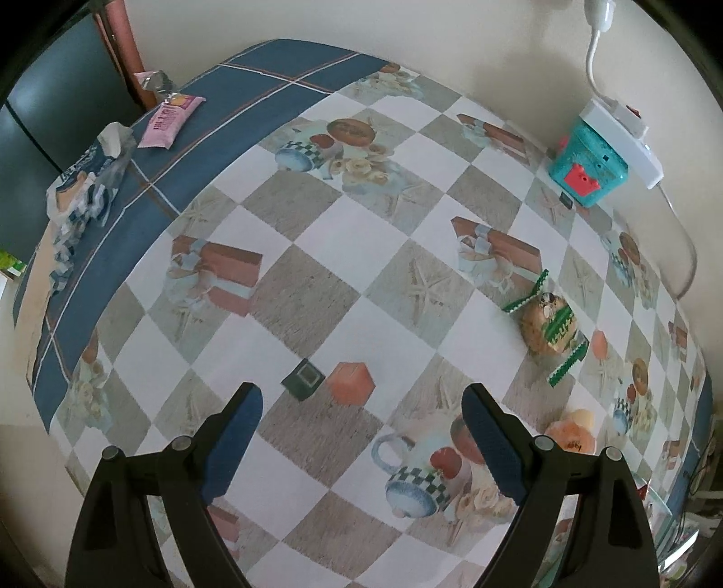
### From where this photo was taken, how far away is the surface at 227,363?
176 millimeters

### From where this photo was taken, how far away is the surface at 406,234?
210 millimeters

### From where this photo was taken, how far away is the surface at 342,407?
175 millimeters

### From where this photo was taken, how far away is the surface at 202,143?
230 millimeters

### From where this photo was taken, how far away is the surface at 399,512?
156 millimeters

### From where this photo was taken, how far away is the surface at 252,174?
218 millimeters

